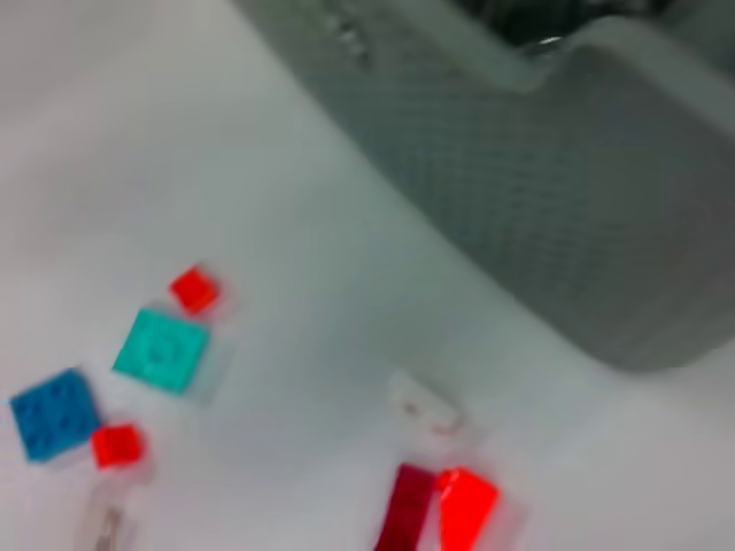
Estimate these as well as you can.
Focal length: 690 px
closer: point [578, 342] or point [182, 192]: point [578, 342]
sensor-to-point [145, 409] distance: 30.8 cm
point [426, 239] camera depth: 32.3 cm
